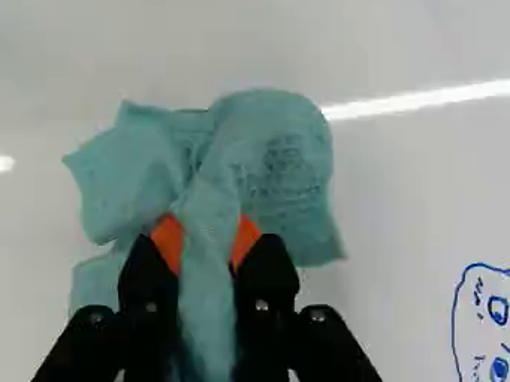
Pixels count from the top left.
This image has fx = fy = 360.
Q1. Quick one: depth of the point at x=367, y=351?
A1. Depth: 27.5cm.

Q2. For this photo, is the point at x=43, y=372 or the point at x=506, y=135 closer to the camera?
A2. I'd say the point at x=43, y=372.

Q3. How far from the camera would you say the point at x=30, y=172 is?
A3. Close to 26.9cm.

